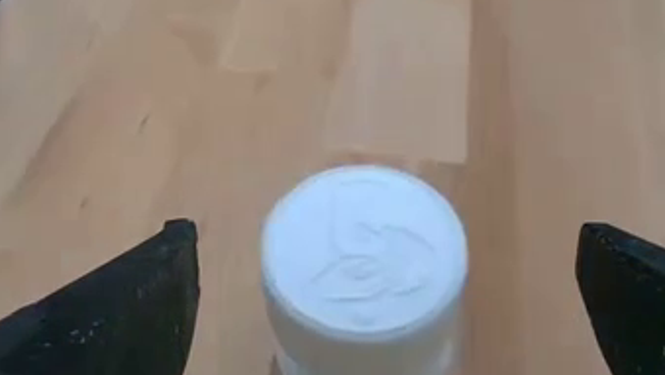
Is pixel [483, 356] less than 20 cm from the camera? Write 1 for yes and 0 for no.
1

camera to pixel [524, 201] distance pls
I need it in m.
approx. 0.189 m

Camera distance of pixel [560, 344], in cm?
approx. 16.1 cm

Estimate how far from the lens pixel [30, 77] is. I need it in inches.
approx. 9.1 in

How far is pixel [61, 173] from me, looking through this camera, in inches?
approx. 8.0 in

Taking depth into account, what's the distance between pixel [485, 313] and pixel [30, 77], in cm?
approx. 17.8 cm

